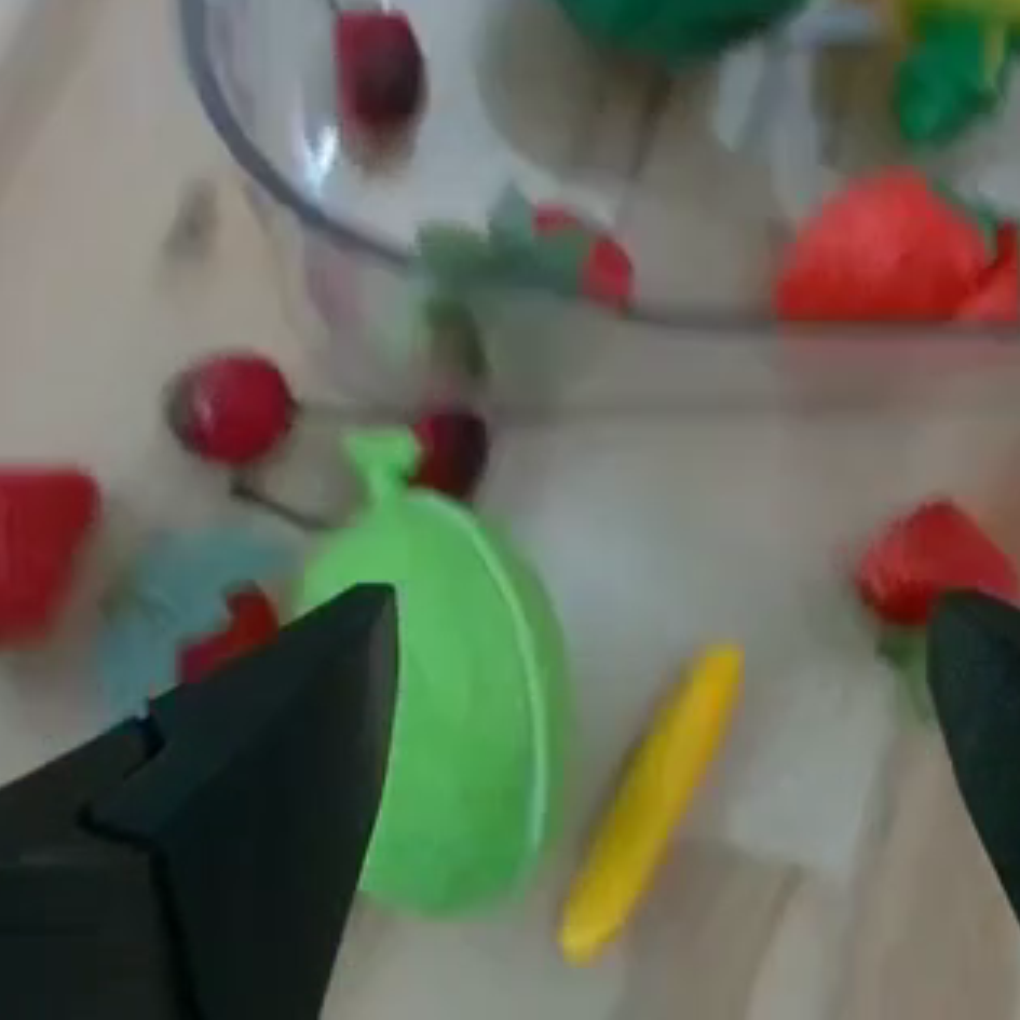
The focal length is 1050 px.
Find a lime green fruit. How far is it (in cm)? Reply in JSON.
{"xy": [480, 723], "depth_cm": 16.6}
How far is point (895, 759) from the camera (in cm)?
22.7
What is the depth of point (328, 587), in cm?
17.3
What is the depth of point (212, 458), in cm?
19.2
